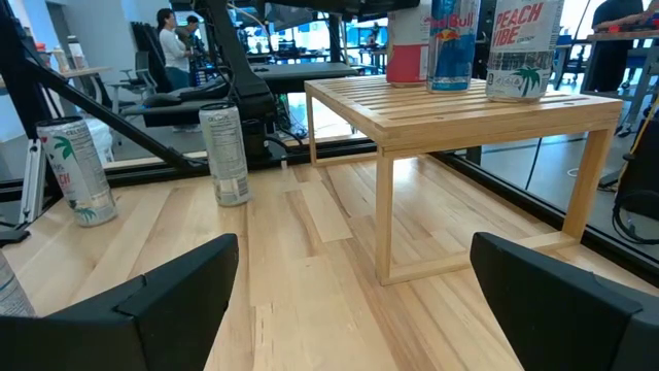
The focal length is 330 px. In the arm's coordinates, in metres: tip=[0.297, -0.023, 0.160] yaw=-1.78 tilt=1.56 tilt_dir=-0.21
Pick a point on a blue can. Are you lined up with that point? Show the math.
Blue can: at (454, 14)
Spot straight below the gripper: below the picture
Error right in the picture ~ 0.137 m
Error up in the picture ~ 0.321 m
Picture right, in the arm's axes = (cos(yaw), sin(yaw)) = (cos(-1.78), sin(-1.78)) = (-0.208, -0.978)
Picture up, in the arm's axes = (-sin(yaw), cos(yaw)) = (0.978, -0.208)
Move = error right * picture right + error up * picture up = 0.137 * (-0.208, -0.978) + 0.321 * (0.978, -0.208) = (0.285, -0.201) m
Target = tip + move = (0.297, -0.023) + (0.285, -0.201) = (0.582, -0.224) m
Length of the move = sqrt(0.285**2 + (-0.201)**2) = 0.349 m
Lined up (within 0.02 m)? 0.349 >= 0.02, so no
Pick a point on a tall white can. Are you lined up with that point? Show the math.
Tall white can: at (218, 114)
Spot straight below the gripper: below the picture
Error right in the picture ~ -0.166 m
Error up in the picture ~ 0.387 m
Picture right, in the arm's axes = (cos(yaw), sin(yaw)) = (cos(-1.78), sin(-1.78)) = (-0.208, -0.978)
Picture up, in the arm's axes = (-sin(yaw), cos(yaw)) = (0.978, -0.208)
Move = error right * picture right + error up * picture up = -0.166 * (-0.208, -0.978) + 0.387 * (0.978, -0.208) = (0.413, 0.082) m
Target = tip + move = (0.297, -0.023) + (0.413, 0.082) = (0.710, 0.059) m
Length of the move = sqrt(0.413**2 + 0.082**2) = 0.421 m
Lined up (within 0.02 m)? 0.421 >= 0.02, so no
